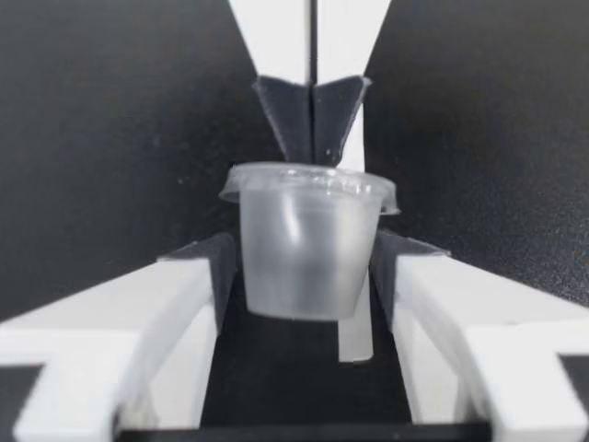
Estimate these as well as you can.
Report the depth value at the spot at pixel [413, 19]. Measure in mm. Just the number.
194
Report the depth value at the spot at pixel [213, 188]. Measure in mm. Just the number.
172
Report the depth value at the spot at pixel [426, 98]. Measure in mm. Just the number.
181
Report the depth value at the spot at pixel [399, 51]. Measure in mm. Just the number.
189
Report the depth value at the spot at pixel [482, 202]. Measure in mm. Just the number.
166
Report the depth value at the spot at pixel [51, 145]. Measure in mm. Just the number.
181
